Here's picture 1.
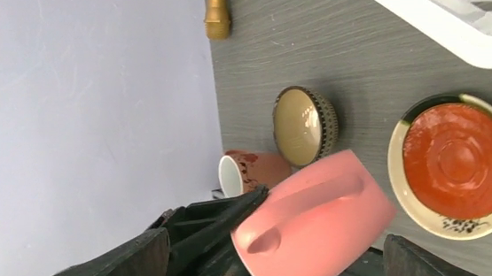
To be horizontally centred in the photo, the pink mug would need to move left.
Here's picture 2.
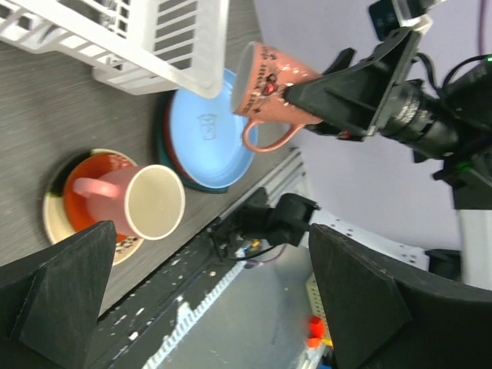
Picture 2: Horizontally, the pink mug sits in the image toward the left.
